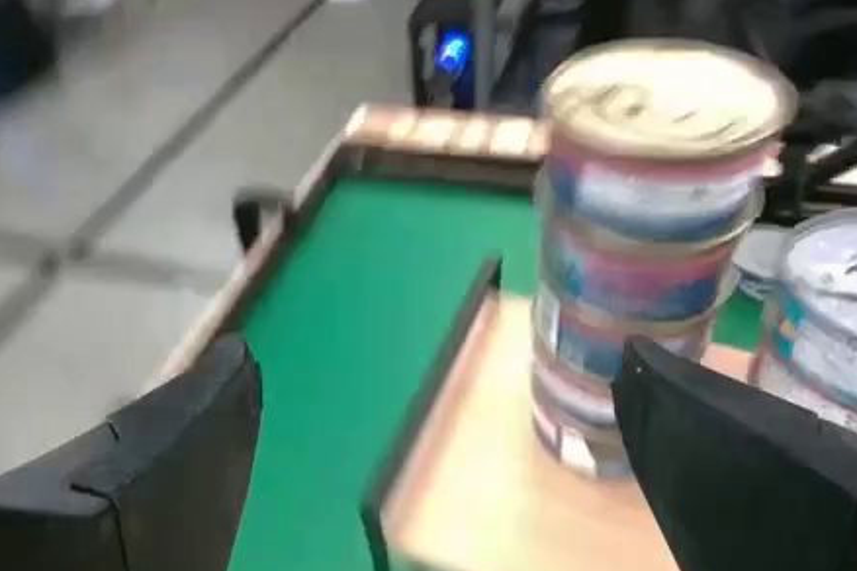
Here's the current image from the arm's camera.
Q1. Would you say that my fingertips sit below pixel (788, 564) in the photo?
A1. No.

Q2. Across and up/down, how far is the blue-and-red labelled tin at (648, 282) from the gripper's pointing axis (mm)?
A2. It's 93 mm right and 34 mm down in the gripper's frame.

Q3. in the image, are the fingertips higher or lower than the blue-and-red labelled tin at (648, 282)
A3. The fingertips are lower in the image.

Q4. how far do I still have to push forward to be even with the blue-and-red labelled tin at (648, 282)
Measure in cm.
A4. Still 13 cm.

